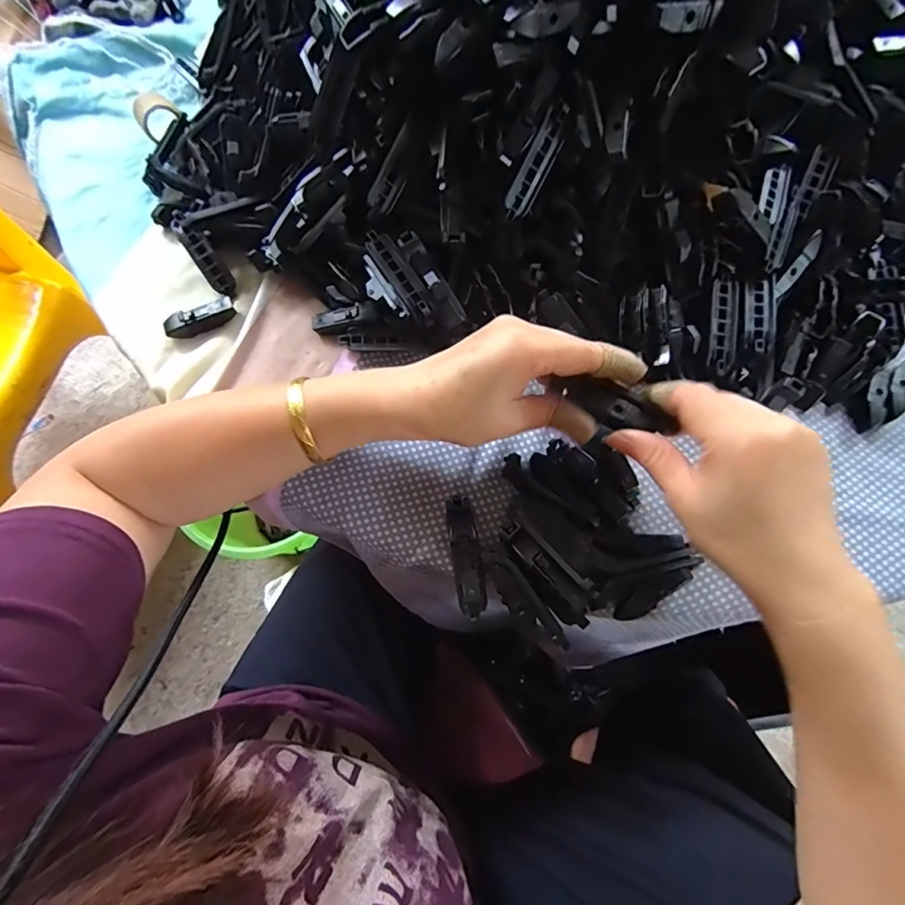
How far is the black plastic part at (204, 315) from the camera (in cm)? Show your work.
Opposite edges: (164, 331), (235, 307)
True size ≈ 5.6 cm
Size in the image = √((235 - 164)² + (331 - 307)²) = 75 px
Focal length ≈ 460 px
Depth = focal length · true size / size in the image = 460 · 5.6 / 75 = 34.3 cm
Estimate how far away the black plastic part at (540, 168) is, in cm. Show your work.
Opposite edges: (566, 105), (509, 218)
True size ≈ 8.2 cm
Size in the image = √((566 - 509)² + (218 - 105)²) = 127 px
Depth = focal length · true size / size in the image = 460 · 8.2 / 127 = 29.7 cm
